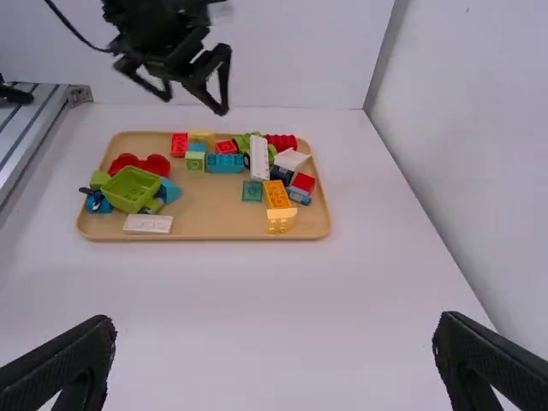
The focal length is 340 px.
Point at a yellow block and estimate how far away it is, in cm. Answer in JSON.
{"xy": [282, 218], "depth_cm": 50.0}
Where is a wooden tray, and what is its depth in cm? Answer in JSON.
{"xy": [210, 211], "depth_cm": 53.3}
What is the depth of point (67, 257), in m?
0.449
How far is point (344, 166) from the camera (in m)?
0.665
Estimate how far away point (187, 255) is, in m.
0.473
